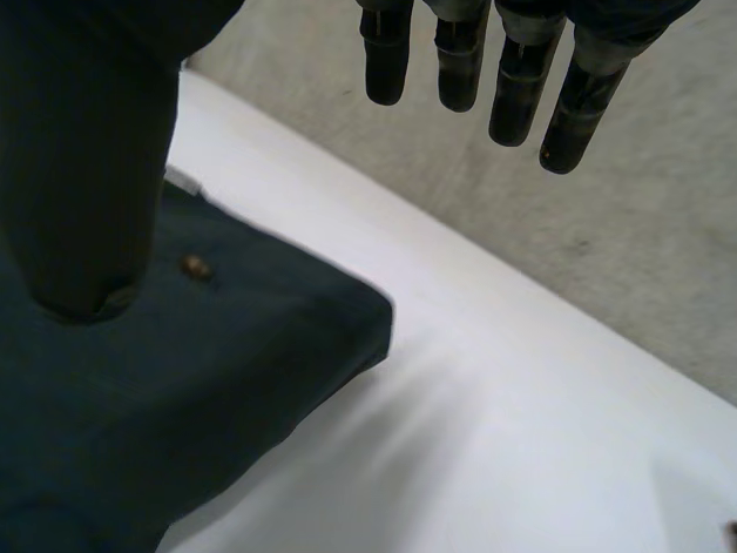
[INFO] measured depth of the point at column 673, row 473: 36.1 cm
[INFO] proximity winner the point at column 675, row 372 vs the point at column 258, row 100: the point at column 675, row 372
[INFO] point-to-point distance the point at column 673, row 473–the point at column 675, row 372: 25.2 cm
[INFO] the point at column 654, row 146 or the point at column 241, row 83 farther away: the point at column 241, row 83
[INFO] spatial distance the point at column 241, row 83 to the point at column 340, row 480: 79.2 cm
[INFO] shallower of the point at column 340, row 480 and the point at column 373, row 184: the point at column 340, row 480
